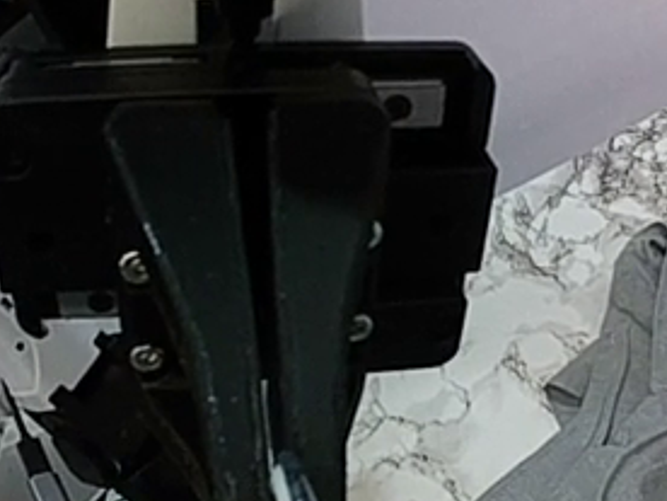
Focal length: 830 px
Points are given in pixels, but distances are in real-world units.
distance between the spot at pixel 624,444 and the spot at pixel 629,422: 1.4 cm.
distance from the spot at pixel 624,231 to the spot at pixel 78,291: 46.5 cm.
the spot at pixel 78,291 range from camera: 16.6 cm.
